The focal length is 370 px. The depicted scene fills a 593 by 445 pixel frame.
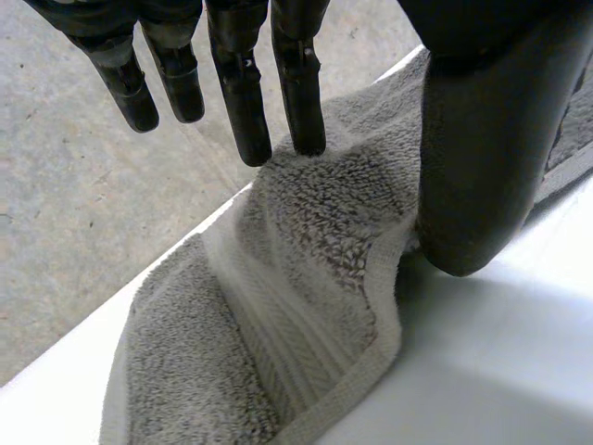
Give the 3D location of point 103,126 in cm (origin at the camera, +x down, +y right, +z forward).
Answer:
(-14.7, -28.8, 53.5)

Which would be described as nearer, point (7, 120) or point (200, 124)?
point (7, 120)

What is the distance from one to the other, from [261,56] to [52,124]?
1.181 ft

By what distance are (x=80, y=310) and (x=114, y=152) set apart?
23.5 centimetres

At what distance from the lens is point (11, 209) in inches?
18.94

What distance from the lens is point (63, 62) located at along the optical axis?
1.678 feet

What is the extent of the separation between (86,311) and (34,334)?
6.6 cm

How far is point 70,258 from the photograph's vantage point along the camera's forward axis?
0.51 meters

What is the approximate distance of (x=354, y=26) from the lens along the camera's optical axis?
30.06 inches

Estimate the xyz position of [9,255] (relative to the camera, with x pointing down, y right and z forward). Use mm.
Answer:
(40, -383, 479)

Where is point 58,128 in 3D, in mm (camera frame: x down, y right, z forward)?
(-137, -336, 507)

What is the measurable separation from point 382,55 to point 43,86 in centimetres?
64.4

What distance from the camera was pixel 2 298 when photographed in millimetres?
475

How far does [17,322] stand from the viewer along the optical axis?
482mm

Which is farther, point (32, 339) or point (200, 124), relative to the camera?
point (200, 124)

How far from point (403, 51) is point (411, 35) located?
0.169ft

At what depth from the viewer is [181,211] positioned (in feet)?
1.93

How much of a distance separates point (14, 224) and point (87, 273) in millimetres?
110

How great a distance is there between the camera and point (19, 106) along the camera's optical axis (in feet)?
1.60

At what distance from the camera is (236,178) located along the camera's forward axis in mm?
634
